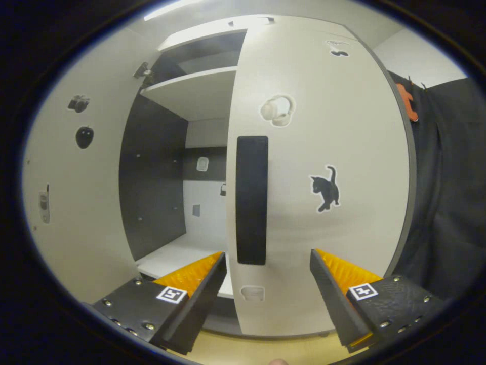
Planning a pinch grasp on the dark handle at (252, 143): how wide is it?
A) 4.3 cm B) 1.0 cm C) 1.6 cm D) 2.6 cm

D

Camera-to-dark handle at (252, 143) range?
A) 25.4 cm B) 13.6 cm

B

